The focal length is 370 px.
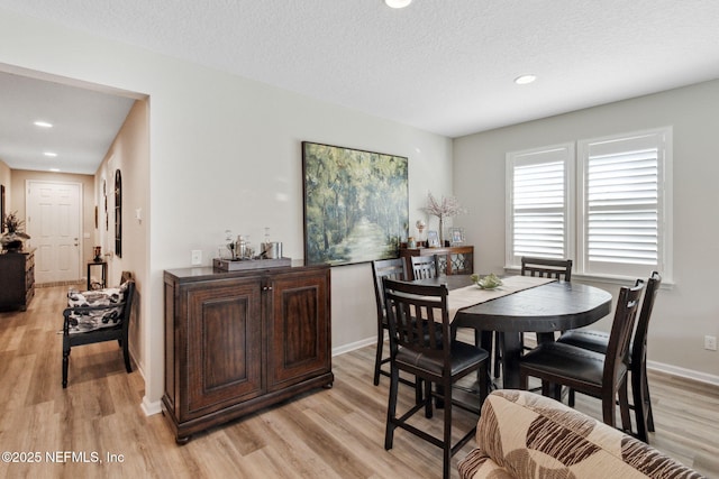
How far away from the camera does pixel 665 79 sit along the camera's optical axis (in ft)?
9.89

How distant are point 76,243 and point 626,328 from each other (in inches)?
386

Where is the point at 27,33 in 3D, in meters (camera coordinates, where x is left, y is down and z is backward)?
(1.89, -1.18, -2.08)

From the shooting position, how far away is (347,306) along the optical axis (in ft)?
12.5

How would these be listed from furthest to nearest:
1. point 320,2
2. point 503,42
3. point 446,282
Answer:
point 446,282 > point 503,42 > point 320,2

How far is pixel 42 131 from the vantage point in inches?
175

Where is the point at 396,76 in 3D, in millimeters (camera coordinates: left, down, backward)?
(-298, -1331, -2994)

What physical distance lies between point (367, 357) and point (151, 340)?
193cm

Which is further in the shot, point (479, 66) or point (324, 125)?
point (324, 125)

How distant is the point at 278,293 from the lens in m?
2.64

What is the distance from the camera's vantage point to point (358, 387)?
2.96 metres

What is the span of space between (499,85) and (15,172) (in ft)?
29.9

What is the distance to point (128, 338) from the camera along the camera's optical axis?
3557 millimetres

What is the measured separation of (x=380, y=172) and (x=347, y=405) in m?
2.40

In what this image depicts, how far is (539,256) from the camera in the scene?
13.6ft

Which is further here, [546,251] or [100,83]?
[546,251]

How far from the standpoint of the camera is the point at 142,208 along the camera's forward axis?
2.80 metres

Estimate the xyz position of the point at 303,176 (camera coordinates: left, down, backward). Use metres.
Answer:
(0.51, -0.58, -3.36)

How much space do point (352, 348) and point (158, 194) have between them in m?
2.34

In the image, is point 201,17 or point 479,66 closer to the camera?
point 201,17

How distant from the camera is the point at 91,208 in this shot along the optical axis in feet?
26.9

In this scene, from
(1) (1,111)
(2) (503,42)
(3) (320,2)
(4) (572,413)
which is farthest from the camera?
(1) (1,111)

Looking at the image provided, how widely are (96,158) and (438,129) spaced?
5621 millimetres
